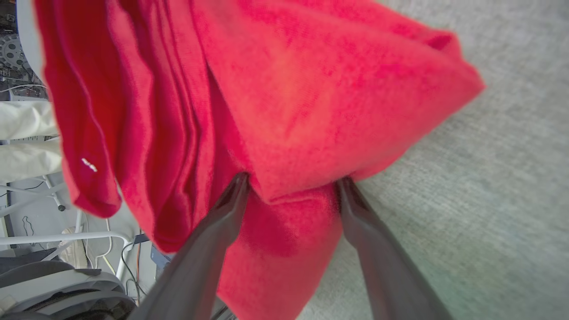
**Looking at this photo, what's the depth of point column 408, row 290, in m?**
0.057m

